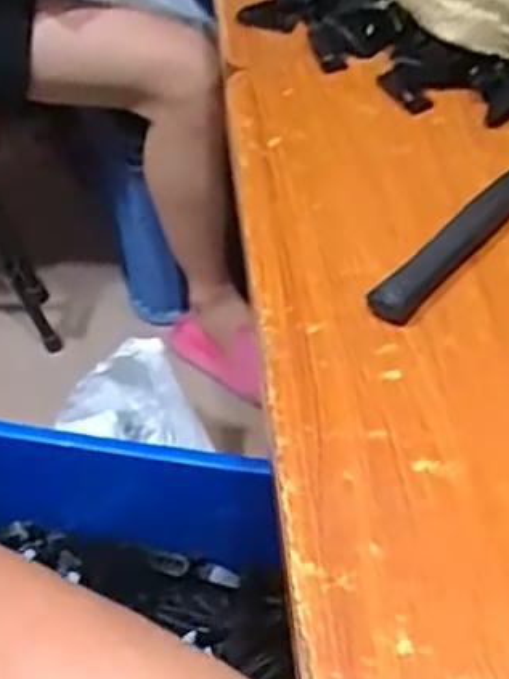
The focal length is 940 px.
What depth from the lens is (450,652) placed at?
14.37 inches

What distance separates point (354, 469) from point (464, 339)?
100 mm

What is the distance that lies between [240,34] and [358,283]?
10.18 inches

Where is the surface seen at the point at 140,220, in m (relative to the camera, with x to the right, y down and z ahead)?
(-0.147, -0.151, 1.237)

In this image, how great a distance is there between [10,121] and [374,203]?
2.043 feet

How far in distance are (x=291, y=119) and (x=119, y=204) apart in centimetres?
62.8

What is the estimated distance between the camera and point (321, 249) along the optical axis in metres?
0.544

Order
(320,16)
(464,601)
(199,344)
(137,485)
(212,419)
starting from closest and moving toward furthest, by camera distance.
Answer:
(464,601) → (320,16) → (137,485) → (212,419) → (199,344)

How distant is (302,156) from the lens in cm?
60.0

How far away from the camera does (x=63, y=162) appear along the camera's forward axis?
1154 millimetres

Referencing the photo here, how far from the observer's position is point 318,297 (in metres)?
0.514

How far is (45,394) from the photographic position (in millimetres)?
1348

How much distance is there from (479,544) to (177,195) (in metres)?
0.849

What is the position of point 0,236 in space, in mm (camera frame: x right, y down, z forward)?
(-338, -135, 1273)

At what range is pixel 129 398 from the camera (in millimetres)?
1070

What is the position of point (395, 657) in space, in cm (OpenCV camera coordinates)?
(5.7, 12.8, 36.6)

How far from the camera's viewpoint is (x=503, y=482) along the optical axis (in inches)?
16.51

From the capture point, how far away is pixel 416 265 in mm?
505

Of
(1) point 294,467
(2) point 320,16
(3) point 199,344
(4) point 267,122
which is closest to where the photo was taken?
(1) point 294,467

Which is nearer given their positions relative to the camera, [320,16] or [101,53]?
[320,16]

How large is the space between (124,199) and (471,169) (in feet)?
2.284

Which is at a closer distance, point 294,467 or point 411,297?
point 294,467

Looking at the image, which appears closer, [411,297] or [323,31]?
[411,297]
